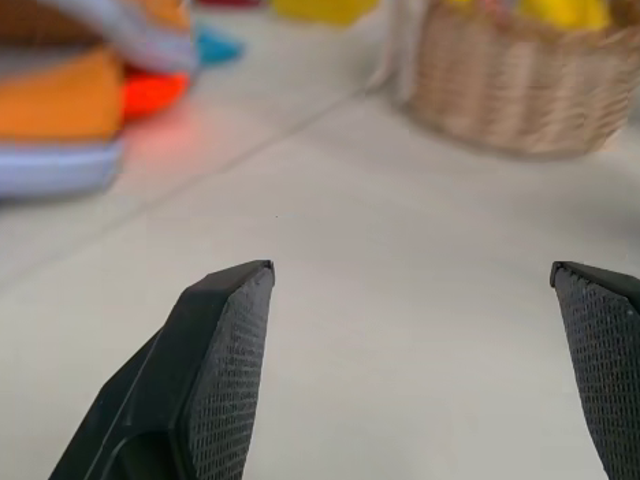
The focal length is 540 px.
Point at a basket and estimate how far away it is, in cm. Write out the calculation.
Position in the image: (529, 77)
Endpoints: (418, 40), (637, 86)
Span in the image = √((637 - 418)² + (86 - 40)²) = 224 px
Physical span ≈ 17.0 cm
Depth = focal length · physical span / span in the image = 540 · 17.0 / 224 = 41.0 cm
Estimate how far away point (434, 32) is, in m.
0.398
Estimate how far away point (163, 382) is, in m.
0.064
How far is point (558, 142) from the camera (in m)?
0.417
